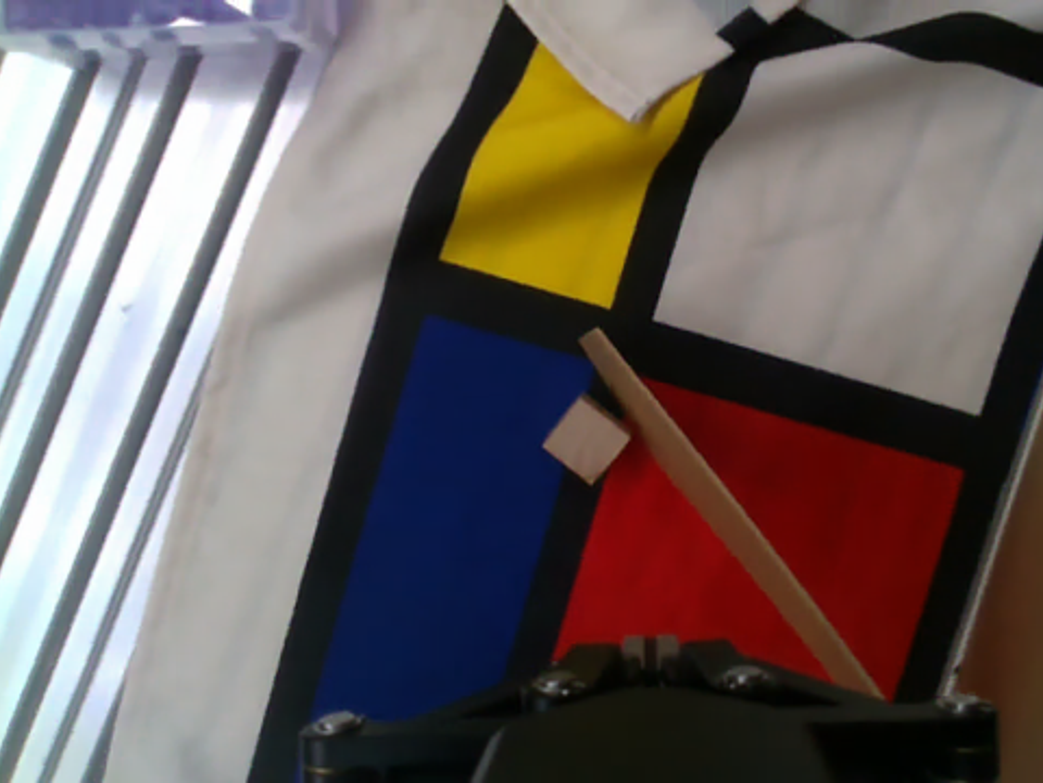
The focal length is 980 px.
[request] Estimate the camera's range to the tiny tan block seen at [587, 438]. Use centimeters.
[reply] 43.8 cm from the camera.
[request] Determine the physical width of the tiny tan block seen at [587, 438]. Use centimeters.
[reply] The tiny tan block seen at [587, 438]: about 2.8 cm.
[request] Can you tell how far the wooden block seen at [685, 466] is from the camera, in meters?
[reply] Around 0.415 m.
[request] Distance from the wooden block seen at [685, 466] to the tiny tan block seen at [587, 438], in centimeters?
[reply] They're about 5.0 cm apart.
